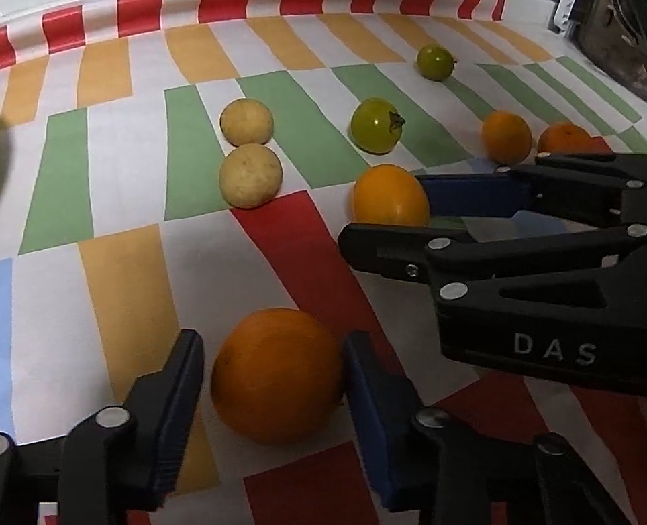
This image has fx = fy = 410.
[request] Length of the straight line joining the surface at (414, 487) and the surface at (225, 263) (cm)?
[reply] approx. 11.7 cm
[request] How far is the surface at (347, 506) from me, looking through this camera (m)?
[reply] approx. 0.114 m
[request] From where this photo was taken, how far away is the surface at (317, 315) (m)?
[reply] approx. 0.154 m
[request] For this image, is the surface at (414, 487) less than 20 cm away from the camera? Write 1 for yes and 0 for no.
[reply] 1
